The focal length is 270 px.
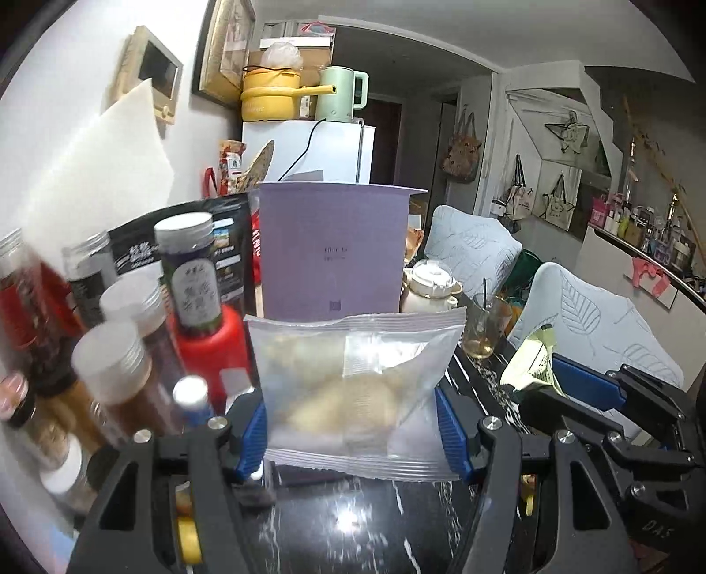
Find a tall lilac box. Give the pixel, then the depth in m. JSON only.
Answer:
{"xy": [331, 247], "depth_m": 0.385}

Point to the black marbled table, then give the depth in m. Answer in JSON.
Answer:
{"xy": [353, 521], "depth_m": 0.226}

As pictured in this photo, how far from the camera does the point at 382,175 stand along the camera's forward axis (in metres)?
3.639

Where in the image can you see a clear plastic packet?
(353, 379)

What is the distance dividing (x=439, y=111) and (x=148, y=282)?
11.246ft

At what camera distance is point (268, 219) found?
0.346 meters

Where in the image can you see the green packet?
(531,362)

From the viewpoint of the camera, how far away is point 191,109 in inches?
19.26

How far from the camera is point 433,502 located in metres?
0.247

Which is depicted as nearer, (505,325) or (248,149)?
(505,325)

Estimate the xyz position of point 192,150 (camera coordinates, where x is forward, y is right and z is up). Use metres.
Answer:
(0.566, -0.437, 0.407)

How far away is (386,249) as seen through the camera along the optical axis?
0.408 meters

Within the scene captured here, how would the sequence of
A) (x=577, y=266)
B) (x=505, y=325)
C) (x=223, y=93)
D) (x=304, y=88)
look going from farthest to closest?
(x=577, y=266), (x=304, y=88), (x=223, y=93), (x=505, y=325)

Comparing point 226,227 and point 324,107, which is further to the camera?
point 324,107

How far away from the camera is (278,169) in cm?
90.9

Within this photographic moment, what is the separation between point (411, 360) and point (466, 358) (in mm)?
450

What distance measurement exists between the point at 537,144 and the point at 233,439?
258.4 cm

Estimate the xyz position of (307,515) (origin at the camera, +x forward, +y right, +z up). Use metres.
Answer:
(0.228, -0.049, -0.241)

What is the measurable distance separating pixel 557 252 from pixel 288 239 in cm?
226.0

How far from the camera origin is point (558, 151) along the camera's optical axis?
162.8cm

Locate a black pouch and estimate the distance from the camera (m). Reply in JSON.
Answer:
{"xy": [232, 265], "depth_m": 0.352}

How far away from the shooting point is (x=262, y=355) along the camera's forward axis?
100 millimetres
